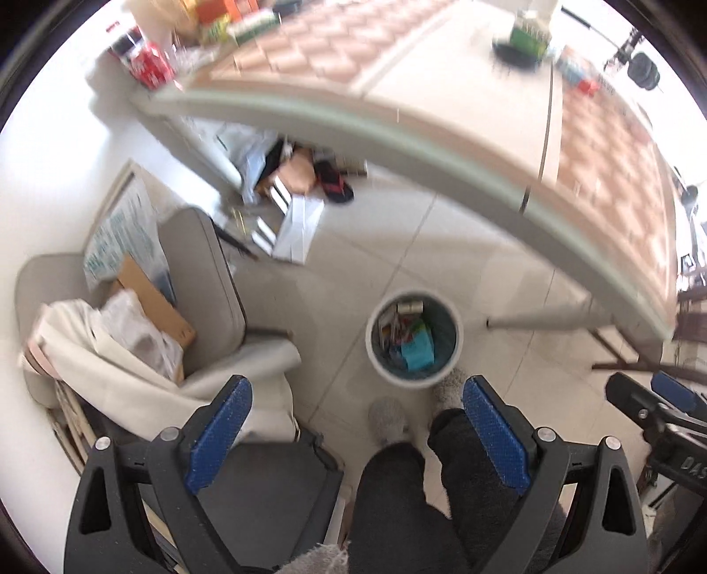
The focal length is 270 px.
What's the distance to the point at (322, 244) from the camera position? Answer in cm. 99.0
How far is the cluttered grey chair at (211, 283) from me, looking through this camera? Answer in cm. 52.8
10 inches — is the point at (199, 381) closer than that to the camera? No.
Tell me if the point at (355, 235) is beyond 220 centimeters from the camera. No.
